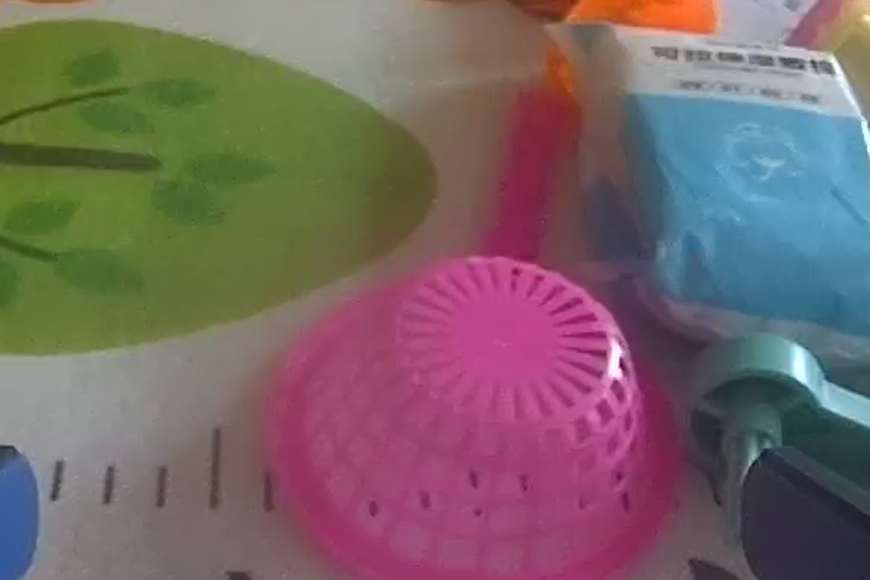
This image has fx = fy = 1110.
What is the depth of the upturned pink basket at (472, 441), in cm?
20.8
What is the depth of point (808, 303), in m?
0.221
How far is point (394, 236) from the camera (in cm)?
27.1
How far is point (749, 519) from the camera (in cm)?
12.7
